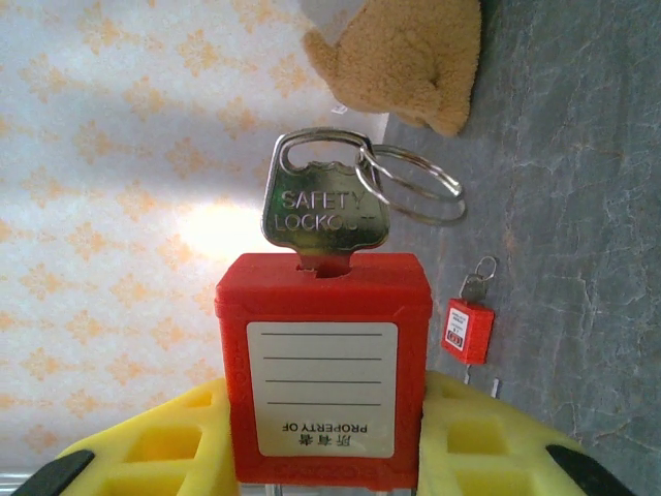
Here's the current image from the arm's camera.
[request] Sweeping sideways from the photo's centre, which direction gets you to the edge without ever passing the red key tag at column 469, row 319, right or left?
[reply] left
[request] If the robot grabbed the white label at column 324, row 376 when it meant to grab the red key tag at column 469, row 319, did it err to the right or left?
[reply] left
[request] If a sensor reports each object's distance from the lens in meters, which reading would be higher, the teddy bear at column 403, row 59 or the white label at column 324, row 376?
[reply] the teddy bear
